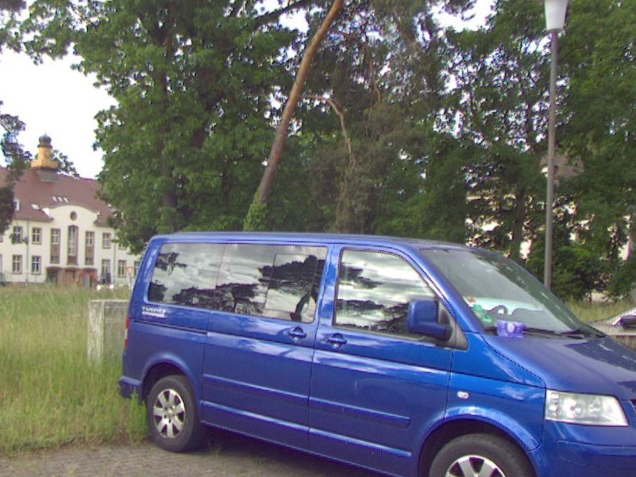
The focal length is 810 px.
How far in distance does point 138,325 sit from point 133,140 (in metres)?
30.6

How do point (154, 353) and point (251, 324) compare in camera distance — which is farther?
point (154, 353)

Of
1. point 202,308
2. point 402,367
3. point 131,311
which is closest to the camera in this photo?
point 402,367

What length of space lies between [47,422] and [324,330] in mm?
2850

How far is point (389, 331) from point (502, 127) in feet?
135

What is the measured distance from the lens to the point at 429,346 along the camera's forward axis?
18.1ft

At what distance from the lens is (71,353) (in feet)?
28.4

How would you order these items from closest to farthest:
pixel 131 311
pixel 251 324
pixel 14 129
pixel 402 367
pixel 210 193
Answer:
pixel 402 367 < pixel 251 324 < pixel 131 311 < pixel 210 193 < pixel 14 129

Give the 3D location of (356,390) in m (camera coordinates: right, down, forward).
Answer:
(0.26, 1.04, 5.81)

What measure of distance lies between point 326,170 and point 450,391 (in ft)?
101

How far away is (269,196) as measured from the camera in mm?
39039

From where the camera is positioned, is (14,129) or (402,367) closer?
(402,367)

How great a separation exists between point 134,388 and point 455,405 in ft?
10.6

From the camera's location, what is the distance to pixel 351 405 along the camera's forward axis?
583cm

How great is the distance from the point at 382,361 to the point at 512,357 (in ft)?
3.04

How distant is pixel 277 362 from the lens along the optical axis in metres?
6.30

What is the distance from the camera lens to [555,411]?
507cm

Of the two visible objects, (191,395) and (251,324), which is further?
(191,395)

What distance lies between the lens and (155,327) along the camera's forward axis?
7.29 meters

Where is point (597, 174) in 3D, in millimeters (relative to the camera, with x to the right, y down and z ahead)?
(14089, -3062, 44854)

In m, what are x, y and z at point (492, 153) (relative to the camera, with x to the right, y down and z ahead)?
(8.05, -3.81, 40.48)

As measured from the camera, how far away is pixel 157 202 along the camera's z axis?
3858 centimetres

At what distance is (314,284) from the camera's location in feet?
20.1
